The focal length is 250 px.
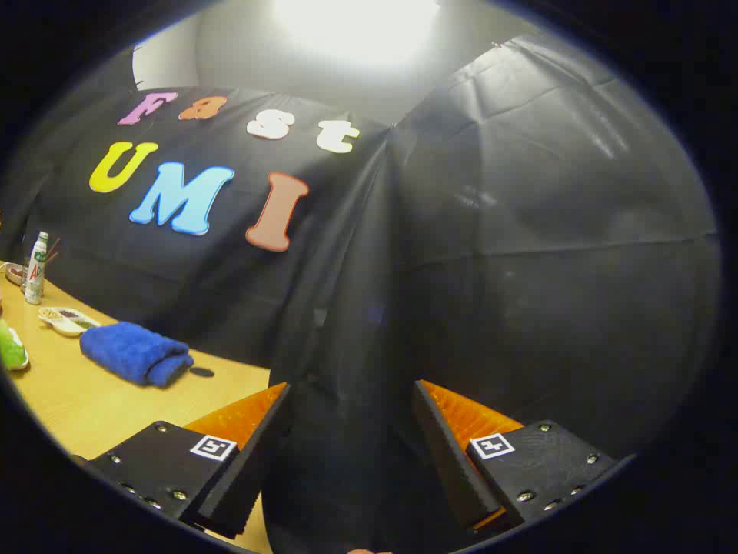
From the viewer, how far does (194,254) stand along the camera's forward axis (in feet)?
1.421

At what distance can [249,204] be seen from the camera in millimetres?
481

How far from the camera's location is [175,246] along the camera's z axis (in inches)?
16.54

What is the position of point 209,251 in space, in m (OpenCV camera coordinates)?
(-0.329, -0.065, 0.446)

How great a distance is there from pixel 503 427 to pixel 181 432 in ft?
0.397

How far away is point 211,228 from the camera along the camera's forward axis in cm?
45.0

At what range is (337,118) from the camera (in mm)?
564

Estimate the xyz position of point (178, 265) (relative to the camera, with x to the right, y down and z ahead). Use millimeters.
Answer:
(-398, -34, 420)

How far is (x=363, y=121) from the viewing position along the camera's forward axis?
57.8 cm

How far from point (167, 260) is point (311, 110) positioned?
0.578m

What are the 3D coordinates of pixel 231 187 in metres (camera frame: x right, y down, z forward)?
(-0.303, -0.234, 0.469)

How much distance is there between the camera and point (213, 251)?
0.449 m

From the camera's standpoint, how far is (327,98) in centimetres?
53.9

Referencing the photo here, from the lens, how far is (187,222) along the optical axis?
0.431 metres
